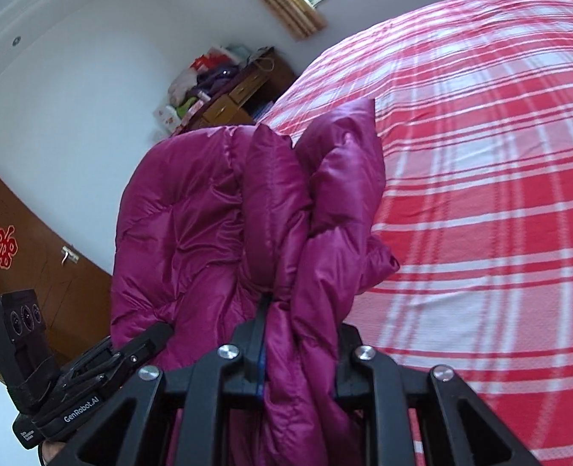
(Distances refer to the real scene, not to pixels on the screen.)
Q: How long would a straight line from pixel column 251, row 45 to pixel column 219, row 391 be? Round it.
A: 2.8 meters
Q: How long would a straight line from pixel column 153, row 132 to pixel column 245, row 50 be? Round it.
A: 1.2 meters
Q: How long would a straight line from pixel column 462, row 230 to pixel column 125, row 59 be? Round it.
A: 2.6 meters
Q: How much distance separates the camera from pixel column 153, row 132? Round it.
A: 1.9 meters
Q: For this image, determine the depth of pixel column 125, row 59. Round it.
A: 1.6 meters
